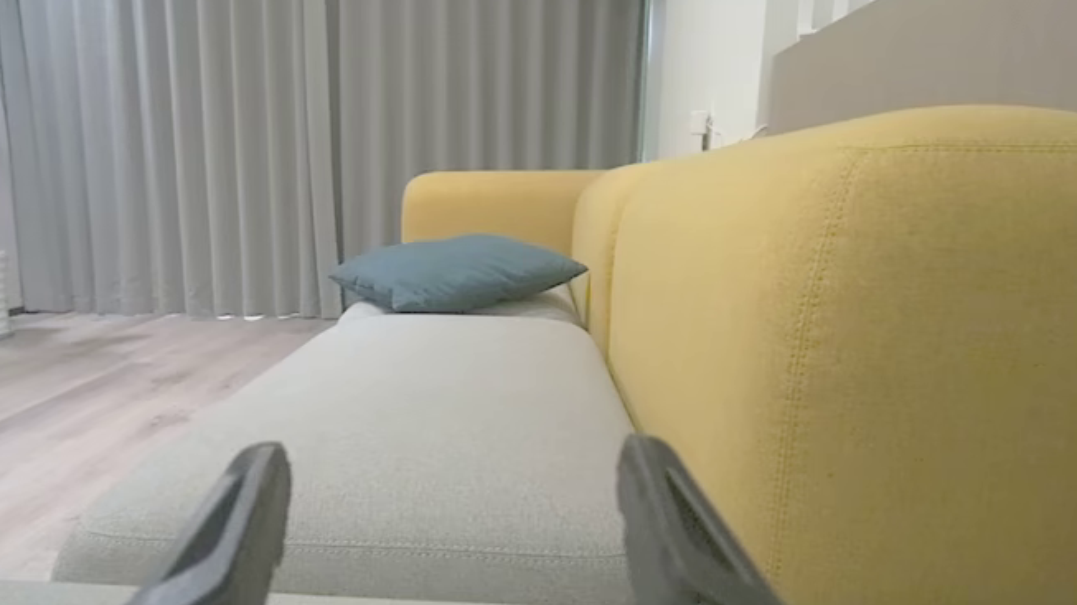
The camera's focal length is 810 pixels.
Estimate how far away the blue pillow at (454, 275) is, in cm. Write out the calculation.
Physical size ~ 52.7 cm
Edge pixels: (345, 290), (571, 259)
Size in the image = sqrt((571 - 345)**2 + (290 - 259)**2) = 228 px
Depth = focal length * physical size / size in the image = 810 * 52.7 / 228 = 187.2 cm
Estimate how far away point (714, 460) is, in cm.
68.8
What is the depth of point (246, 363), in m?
2.927
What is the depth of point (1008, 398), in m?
0.530
